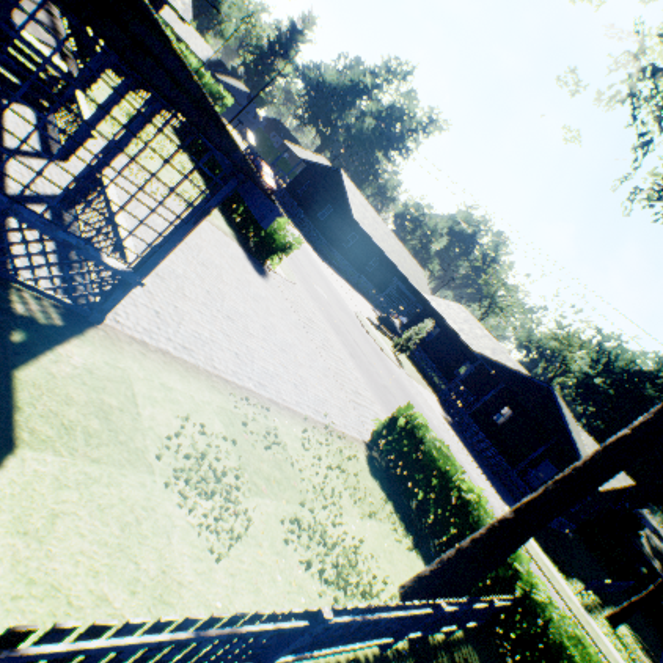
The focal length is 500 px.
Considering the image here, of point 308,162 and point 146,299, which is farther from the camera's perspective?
point 308,162

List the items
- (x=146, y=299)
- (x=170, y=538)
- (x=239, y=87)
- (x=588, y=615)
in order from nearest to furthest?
1. (x=170, y=538)
2. (x=146, y=299)
3. (x=588, y=615)
4. (x=239, y=87)

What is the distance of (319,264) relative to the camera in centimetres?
3912

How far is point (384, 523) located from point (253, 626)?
8.00 meters

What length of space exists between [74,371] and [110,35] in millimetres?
4282

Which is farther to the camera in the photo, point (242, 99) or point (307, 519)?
point (242, 99)

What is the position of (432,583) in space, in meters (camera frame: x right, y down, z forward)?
(1.93, 4.82, 9.92)

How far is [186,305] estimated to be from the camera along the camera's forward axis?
1180 cm

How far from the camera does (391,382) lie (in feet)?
89.8

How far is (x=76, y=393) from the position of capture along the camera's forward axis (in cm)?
667

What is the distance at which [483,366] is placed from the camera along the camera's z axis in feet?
140

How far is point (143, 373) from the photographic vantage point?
328 inches

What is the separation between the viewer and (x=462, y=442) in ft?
108

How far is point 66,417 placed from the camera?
624 cm

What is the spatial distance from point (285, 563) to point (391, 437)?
25.8ft

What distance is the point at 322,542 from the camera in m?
9.23

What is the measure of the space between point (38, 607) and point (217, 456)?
389 centimetres

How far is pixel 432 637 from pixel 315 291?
798 inches

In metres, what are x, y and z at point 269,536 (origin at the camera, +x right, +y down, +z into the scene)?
(-0.98, 3.19, 8.01)

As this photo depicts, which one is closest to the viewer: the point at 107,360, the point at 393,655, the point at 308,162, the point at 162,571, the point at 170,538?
the point at 162,571

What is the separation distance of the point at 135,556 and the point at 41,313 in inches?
149

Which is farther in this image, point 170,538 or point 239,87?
point 239,87

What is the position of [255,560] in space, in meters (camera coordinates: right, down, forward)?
(-1.09, 3.25, 7.32)
